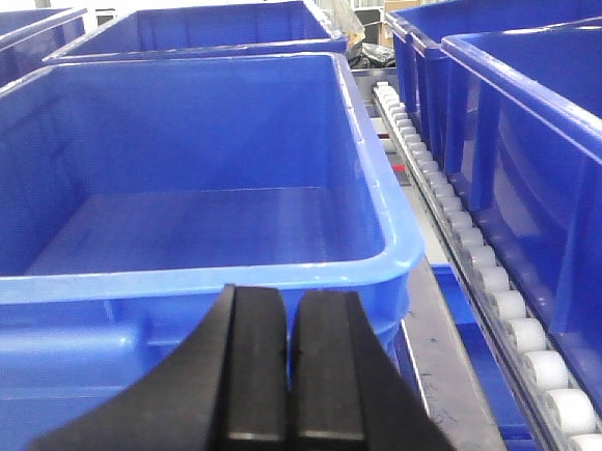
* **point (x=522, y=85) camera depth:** 397 millimetres
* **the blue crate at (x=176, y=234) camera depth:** 533 millimetres
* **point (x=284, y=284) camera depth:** 182 millimetres
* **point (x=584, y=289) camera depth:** 344 millimetres
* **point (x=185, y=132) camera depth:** 578 millimetres
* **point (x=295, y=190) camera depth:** 608 millimetres
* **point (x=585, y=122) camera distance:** 314 millimetres
